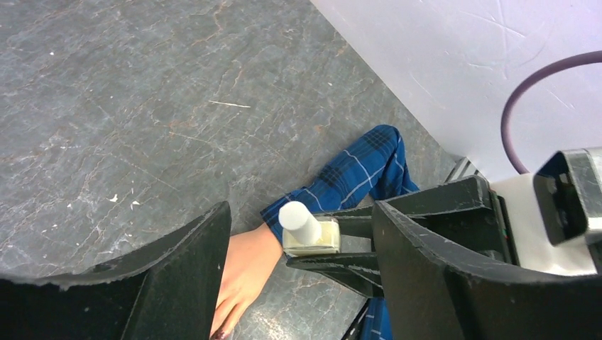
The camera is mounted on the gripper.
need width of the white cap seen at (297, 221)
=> 1.5 centimetres
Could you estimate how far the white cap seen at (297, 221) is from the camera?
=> 15.7 centimetres
